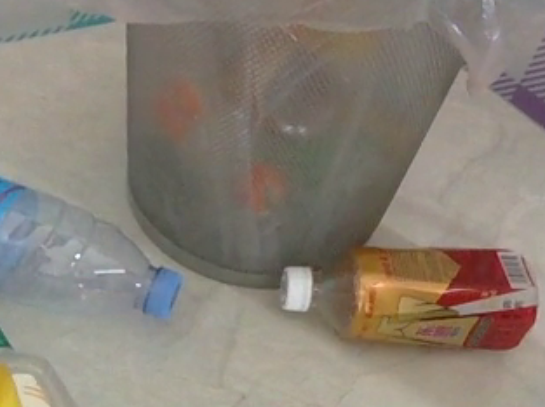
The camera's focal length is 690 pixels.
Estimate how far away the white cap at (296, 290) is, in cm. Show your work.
Physical span: about 3.0 cm
Endpoints: (296, 266), (296, 310)
Apparent span = 310 - 266 = 44 px
Depth = focal length * physical span / apparent span = 690 * 3.0 / 44 = 47.0 cm
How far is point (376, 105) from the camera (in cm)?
41.0
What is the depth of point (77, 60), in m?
0.66
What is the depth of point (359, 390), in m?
0.47
